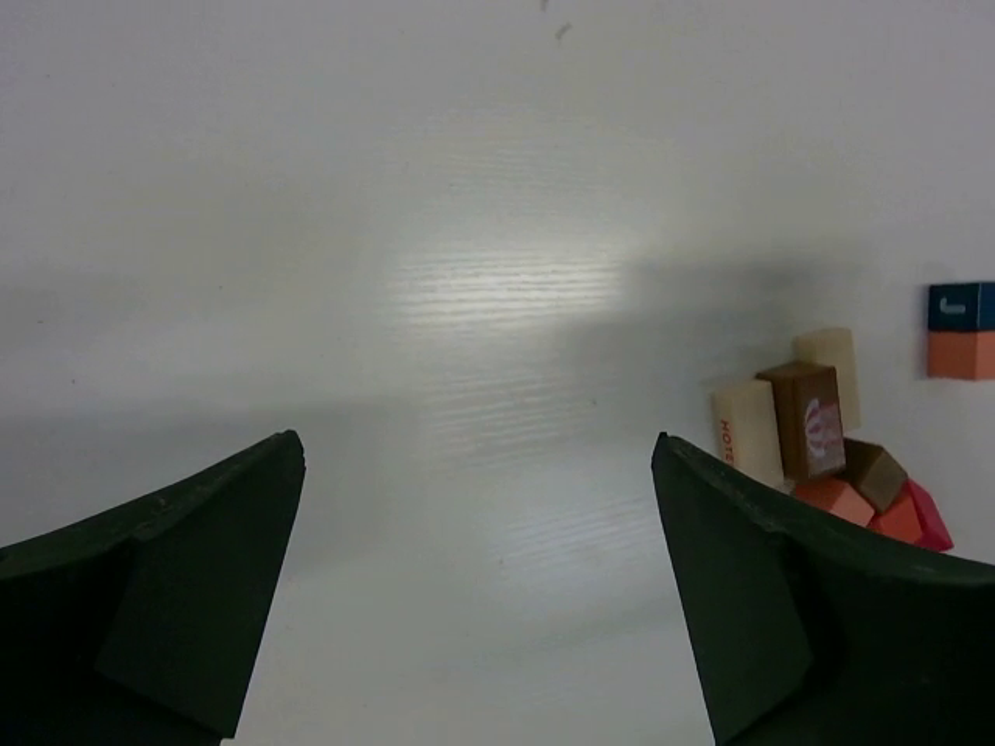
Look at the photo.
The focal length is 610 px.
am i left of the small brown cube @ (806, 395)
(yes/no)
Yes

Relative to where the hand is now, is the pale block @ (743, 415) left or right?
Right

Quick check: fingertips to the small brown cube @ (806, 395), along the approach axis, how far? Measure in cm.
11.4 cm

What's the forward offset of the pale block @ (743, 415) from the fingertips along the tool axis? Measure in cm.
11.1 cm

